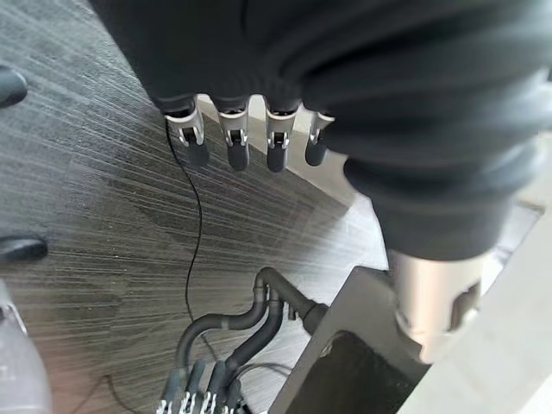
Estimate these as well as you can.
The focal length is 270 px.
dist the surface at (105,277) to the surface at (275,83)?
=> About 0.854 m, straight-line.
dist the surface at (101,343) to the surface at (206,82)?
=> About 1.003 m, straight-line.
dist the surface at (209,192) to the surface at (84,263)?
=> About 0.369 m, straight-line.
Which is closer to the camera if you compare the surface at (101,343) and the surface at (275,83)?
=> The closer one is the surface at (275,83).
Which sits in front relative to the camera, the surface at (84,263) or the surface at (206,82)?
=> It looks like the surface at (206,82) is nearer.
Depth reading at the surface at (105,277)?
=> 0.745 m, roughly.
distance from camera to the surface at (224,209)?
=> That's 0.860 m.
The surface at (209,192): less than 0.4 m from camera? (yes/no)
=> no
